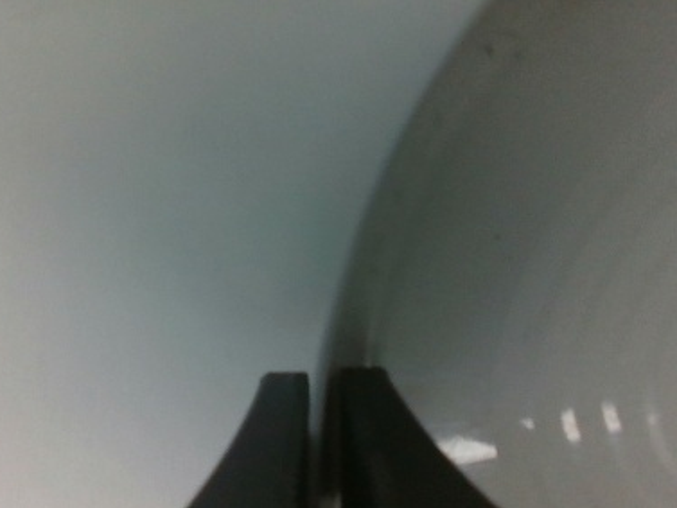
Operator: Estimate, in the real 3D scene, the distance from the point at [246, 374] to the grey bowl at [613, 273]. Answer in centimetres. Answer in a sentence.
Robot: I'd say 6.4cm.
Operator: Estimate, in the real 3D scene, the distance from the point at [198, 381] to the point at [622, 153]. Answer in centimetres. Answer in a sentence.
Robot: I'd say 8.1cm.
Operator: Estimate, in the real 3D scene, the distance from the point at [428, 320] to the point at [209, 304]. Answer in centimetres. Answer in a sentence.
Robot: I'd say 3.7cm.
Operator: Estimate, in the real 3D scene, the distance from the point at [638, 130] to the point at [553, 74]. Answer in centimetres. Answer in a sentence.
Robot: I'd say 1.7cm.
Operator: What is the distance between the camera and the point at [638, 130] in centimetres? Tell me briefly.
Robot: 13.0cm from the camera.
